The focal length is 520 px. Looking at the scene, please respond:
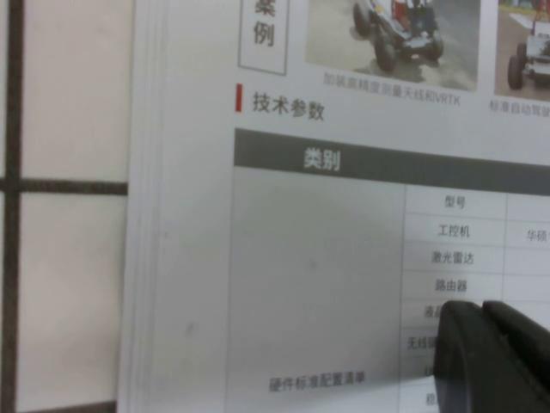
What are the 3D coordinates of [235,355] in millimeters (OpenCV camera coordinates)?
(-8, 31, 114)

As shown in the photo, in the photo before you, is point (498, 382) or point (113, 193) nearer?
point (498, 382)

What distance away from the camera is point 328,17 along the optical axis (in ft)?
0.410

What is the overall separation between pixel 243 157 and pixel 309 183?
1.7 centimetres

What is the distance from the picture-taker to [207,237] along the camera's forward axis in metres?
0.113

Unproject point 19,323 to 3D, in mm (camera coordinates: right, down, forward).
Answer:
(-48, 21, 100)

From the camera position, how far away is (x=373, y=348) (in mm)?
125

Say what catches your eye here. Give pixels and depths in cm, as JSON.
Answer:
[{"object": "book", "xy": [326, 259], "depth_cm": 12.2}]

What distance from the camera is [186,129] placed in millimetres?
112

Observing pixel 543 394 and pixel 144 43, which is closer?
pixel 543 394

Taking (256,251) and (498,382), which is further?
(256,251)

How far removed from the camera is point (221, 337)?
0.113 meters

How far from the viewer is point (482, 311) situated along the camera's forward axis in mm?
107

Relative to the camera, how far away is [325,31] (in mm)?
124

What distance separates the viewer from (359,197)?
0.125 m

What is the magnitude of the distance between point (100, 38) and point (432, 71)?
0.266 feet

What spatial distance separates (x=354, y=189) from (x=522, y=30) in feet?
0.228
